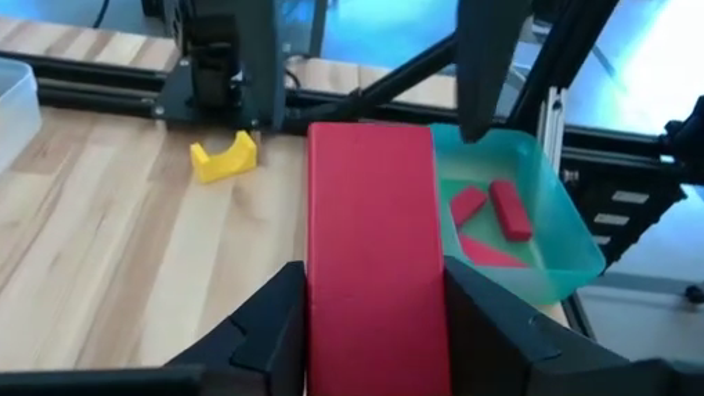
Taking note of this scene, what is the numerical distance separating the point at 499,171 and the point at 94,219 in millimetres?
424

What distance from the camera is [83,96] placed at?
493 mm

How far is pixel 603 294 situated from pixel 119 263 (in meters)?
1.678

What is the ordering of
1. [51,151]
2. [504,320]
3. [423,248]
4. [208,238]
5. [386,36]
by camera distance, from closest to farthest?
1. [504,320]
2. [423,248]
3. [208,238]
4. [51,151]
5. [386,36]

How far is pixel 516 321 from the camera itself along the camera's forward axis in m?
0.074

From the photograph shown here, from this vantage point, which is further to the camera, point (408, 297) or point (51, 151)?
point (51, 151)

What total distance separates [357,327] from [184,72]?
0.529 m

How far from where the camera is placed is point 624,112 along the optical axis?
8.060 ft

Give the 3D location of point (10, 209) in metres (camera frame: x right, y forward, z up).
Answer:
(-0.312, 0.386, -0.011)

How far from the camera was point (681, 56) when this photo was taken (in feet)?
9.627

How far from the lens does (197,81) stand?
19.12 inches

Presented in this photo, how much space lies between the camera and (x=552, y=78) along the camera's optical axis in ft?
1.600

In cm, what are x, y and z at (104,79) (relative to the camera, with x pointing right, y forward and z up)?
(-29.7, 51.8, 14.2)

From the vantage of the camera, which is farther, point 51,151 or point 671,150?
point 671,150

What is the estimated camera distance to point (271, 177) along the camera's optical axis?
0.475 metres

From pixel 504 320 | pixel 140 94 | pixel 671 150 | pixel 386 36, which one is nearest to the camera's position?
pixel 504 320

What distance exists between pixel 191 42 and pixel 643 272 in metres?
1.837

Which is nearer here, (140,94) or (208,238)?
(208,238)

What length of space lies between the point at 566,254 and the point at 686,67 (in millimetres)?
3144

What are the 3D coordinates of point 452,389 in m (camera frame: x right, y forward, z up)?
(0.020, 0.088, -0.037)

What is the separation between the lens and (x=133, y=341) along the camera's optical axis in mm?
326

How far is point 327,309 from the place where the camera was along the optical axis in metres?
0.091

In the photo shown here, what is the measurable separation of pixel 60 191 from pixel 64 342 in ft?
0.532
